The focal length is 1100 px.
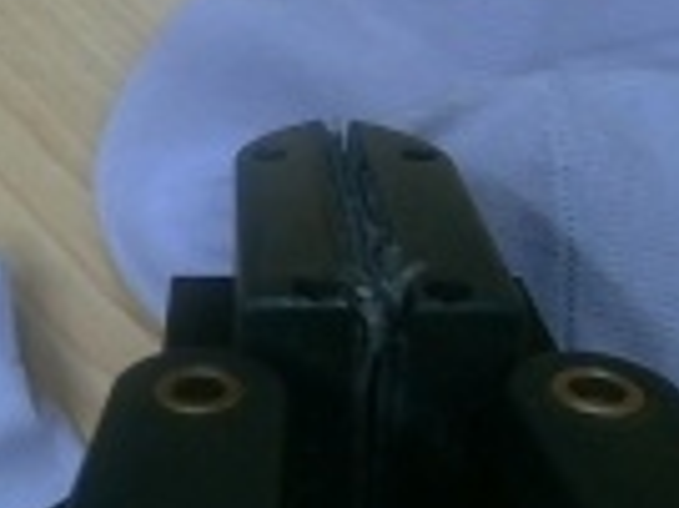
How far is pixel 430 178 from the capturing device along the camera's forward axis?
91 millimetres

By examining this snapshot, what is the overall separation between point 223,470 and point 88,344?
0.101 m

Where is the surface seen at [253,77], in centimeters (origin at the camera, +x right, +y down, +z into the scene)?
(-1.2, -2.5, 15.4)

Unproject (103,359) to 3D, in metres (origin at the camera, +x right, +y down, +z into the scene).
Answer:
(-0.035, 0.015, 0.159)

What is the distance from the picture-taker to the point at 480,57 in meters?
0.165

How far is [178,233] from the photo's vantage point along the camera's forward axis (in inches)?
5.89

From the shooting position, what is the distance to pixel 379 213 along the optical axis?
0.087 m

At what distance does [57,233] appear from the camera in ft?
0.540

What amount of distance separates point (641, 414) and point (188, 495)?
0.096ft

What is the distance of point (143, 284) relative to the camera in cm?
15.7

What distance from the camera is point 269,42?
0.159 meters

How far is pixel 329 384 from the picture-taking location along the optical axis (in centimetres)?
7.6

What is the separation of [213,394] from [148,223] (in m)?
0.086

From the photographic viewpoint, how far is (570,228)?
108mm

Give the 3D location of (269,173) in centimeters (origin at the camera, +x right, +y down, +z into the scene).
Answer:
(-0.6, -0.7, 9.1)
